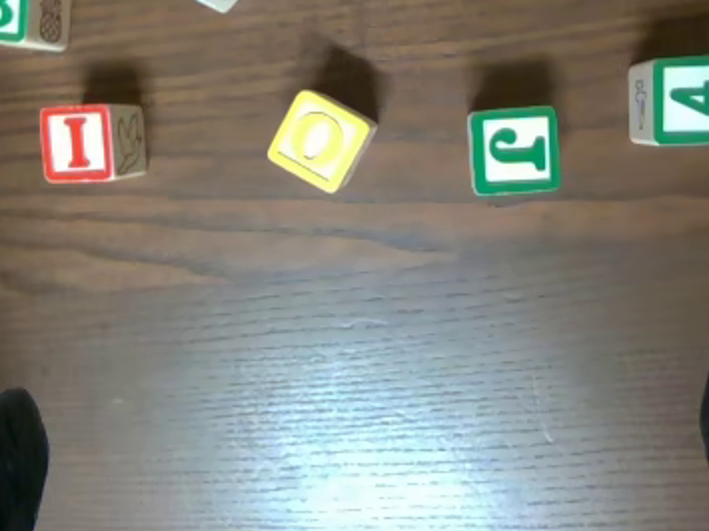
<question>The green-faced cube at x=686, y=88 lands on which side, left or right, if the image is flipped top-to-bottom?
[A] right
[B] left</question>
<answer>A</answer>
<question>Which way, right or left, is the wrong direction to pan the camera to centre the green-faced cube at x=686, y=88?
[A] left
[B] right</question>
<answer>A</answer>
